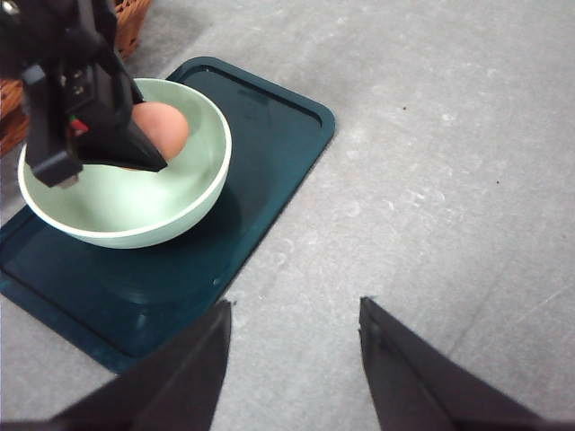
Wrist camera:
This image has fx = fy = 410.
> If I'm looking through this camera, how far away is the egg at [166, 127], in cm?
25.5 centimetres.
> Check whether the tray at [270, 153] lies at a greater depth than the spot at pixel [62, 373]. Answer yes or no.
Yes.
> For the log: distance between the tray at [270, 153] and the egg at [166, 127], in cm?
11.0 centimetres.
